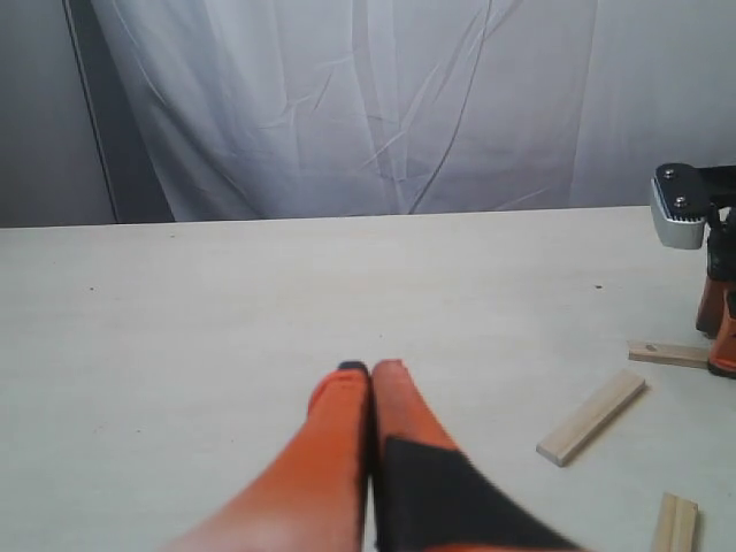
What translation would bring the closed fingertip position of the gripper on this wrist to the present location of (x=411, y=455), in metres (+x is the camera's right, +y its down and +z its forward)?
(0.005, -0.003, -0.039)

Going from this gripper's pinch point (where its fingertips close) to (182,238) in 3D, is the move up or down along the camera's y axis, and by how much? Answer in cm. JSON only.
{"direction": "up", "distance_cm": 4.6}

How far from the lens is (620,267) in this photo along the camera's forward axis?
0.58m

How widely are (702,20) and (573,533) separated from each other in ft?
2.31

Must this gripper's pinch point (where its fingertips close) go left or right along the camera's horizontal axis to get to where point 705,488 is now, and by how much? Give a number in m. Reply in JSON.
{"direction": "right", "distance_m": 0.199}

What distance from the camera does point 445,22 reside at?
74.6cm

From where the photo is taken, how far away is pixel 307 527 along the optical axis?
6.2cm

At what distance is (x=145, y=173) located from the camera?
1010mm

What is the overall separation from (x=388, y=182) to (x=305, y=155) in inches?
5.12

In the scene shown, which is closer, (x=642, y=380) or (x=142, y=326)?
(x=642, y=380)

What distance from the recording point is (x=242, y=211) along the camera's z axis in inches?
37.07

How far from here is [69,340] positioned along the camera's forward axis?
0.48 meters

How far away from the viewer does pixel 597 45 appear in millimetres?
758

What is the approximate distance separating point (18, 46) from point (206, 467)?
0.79 m

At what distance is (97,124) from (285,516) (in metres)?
1.06

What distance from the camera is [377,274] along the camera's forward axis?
1.886ft

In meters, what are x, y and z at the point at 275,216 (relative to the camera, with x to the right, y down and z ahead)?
(-0.146, -0.055, 0.916)

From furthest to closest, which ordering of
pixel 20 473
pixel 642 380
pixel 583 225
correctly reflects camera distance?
pixel 583 225 → pixel 642 380 → pixel 20 473

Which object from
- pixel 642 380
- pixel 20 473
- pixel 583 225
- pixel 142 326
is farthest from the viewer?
pixel 583 225

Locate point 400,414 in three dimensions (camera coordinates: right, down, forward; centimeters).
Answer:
(0.6, 2.7, 9.2)

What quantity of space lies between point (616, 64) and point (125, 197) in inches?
33.14

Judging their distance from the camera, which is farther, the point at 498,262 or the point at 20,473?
the point at 498,262

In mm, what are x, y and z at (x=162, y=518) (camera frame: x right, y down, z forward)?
(-116, 153, 326)

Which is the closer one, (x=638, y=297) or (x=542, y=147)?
(x=638, y=297)

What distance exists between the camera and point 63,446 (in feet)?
1.23

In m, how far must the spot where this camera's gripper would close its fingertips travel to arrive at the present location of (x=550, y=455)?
0.28

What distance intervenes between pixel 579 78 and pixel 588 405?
1.739 feet
